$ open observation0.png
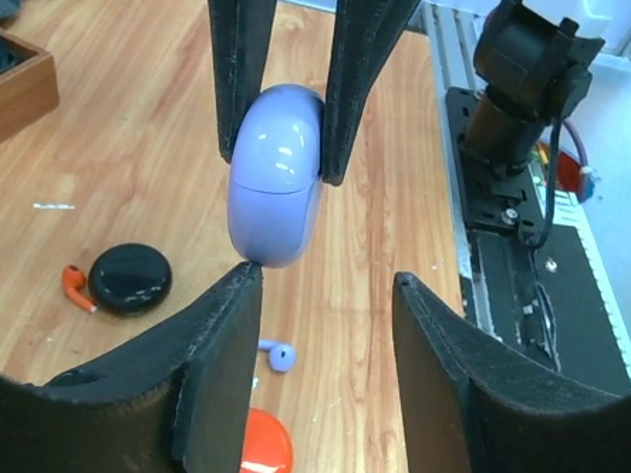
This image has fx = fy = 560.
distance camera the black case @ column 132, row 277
approximately 0.338 m

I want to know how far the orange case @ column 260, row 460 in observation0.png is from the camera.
approximately 0.281 m

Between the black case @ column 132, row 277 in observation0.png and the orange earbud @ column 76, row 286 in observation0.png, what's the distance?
approximately 0.035 m

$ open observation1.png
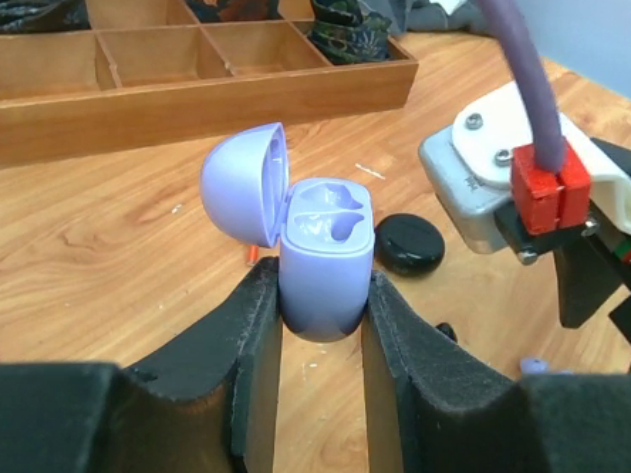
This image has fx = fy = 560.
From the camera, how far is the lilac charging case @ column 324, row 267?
approximately 0.112 m

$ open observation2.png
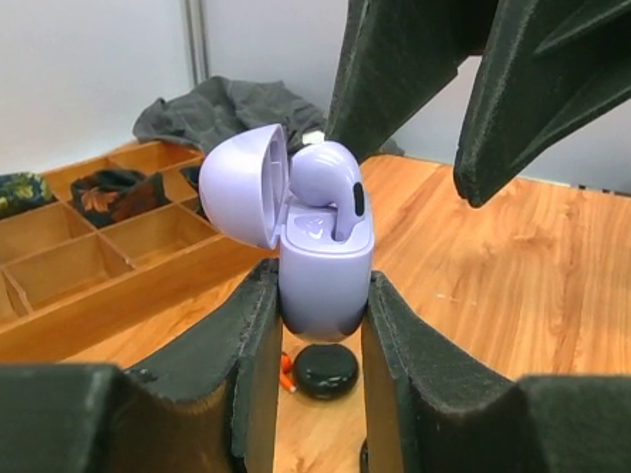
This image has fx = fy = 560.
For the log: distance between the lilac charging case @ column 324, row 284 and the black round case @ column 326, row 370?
approximately 0.303 m

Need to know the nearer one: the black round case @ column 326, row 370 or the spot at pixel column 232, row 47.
the black round case @ column 326, row 370

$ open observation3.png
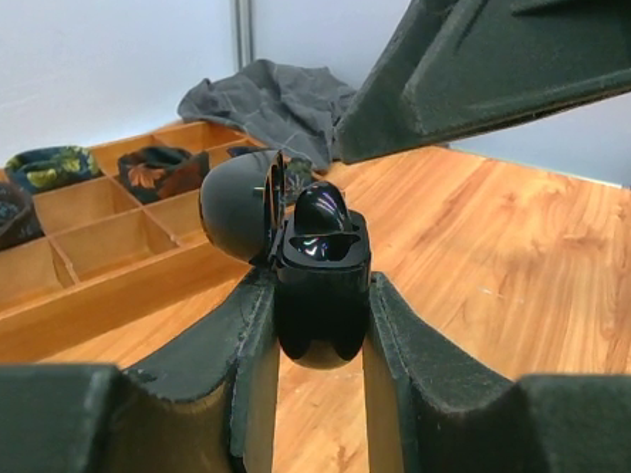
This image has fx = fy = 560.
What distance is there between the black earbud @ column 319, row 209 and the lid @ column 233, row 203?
approximately 0.027 m

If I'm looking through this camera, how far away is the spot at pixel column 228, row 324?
approximately 0.100 m

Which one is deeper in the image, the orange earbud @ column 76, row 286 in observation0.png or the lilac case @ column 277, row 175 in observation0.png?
the orange earbud

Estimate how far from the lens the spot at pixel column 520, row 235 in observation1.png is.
approximately 0.160 m

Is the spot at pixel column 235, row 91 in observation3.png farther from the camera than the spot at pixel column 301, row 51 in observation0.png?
yep

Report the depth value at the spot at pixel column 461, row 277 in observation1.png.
approximately 0.378 m

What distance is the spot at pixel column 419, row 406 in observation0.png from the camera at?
approximately 0.100 m

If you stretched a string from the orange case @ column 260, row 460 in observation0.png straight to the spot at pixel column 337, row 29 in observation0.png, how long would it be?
approximately 0.227 m

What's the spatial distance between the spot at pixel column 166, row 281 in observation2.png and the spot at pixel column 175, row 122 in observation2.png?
approximately 0.316 m

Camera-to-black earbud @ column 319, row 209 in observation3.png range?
approximately 0.132 m

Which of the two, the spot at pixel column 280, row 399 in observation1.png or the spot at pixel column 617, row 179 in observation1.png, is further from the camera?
the spot at pixel column 280, row 399 in observation1.png

